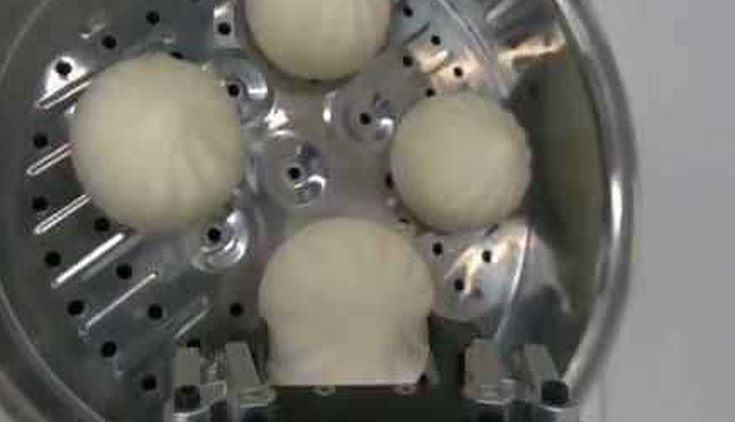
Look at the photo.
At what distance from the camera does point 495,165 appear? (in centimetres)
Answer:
25.7 cm
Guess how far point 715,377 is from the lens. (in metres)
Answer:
0.436 m
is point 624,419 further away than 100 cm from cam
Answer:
Nope
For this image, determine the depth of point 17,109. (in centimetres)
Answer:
22.9 cm
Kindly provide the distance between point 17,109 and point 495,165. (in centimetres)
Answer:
21.0 cm
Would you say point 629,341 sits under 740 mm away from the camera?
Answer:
Yep
